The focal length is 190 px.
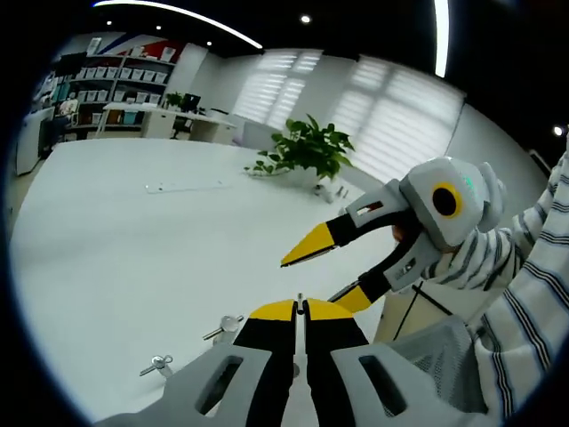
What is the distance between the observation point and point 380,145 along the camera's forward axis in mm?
2145

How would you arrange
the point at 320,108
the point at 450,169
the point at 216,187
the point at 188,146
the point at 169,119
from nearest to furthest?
1. the point at 450,169
2. the point at 216,187
3. the point at 188,146
4. the point at 169,119
5. the point at 320,108

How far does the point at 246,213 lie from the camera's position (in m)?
0.493

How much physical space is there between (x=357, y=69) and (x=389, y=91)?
0.639 metres

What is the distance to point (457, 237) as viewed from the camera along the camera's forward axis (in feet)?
0.351

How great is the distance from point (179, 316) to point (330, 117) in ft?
9.391

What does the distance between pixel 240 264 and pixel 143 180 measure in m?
0.384

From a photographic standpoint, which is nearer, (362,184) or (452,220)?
(452,220)

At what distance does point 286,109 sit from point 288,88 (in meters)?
0.455

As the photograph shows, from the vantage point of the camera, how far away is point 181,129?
2890mm

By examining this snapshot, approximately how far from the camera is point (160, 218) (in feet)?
1.037

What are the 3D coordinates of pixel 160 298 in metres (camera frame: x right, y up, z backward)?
(-0.185, -0.109, -0.190)

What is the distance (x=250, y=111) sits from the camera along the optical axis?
3.302 m

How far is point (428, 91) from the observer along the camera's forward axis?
5.336 feet

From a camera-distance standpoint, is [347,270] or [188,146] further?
[188,146]

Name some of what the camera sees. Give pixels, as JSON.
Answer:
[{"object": "green potted plant", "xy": [307, 151]}]

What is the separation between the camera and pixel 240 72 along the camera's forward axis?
3409 mm

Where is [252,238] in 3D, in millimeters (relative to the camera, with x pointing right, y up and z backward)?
(-97, -45, -409)
